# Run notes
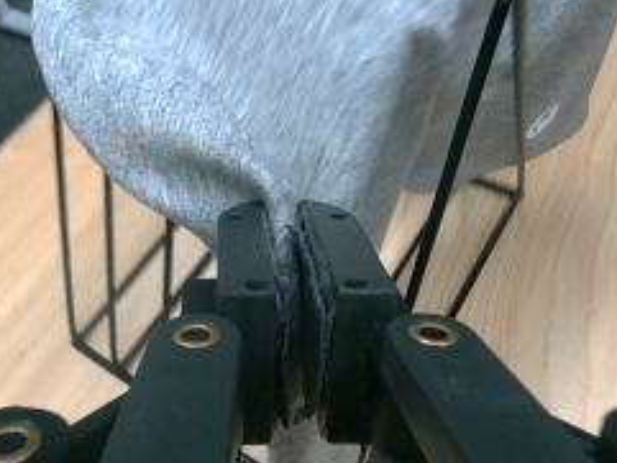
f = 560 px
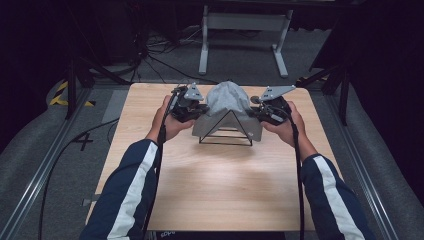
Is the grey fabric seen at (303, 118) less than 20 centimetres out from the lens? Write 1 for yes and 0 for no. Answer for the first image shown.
1

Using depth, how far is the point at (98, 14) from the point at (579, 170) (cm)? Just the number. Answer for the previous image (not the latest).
27.0

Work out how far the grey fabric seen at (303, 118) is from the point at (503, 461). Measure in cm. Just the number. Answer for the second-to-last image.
9.0

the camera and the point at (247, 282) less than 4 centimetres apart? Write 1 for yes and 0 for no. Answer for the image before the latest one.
0

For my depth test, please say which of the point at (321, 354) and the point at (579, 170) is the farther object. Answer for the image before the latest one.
point at (579, 170)

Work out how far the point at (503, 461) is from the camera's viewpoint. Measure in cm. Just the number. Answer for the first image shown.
5.6

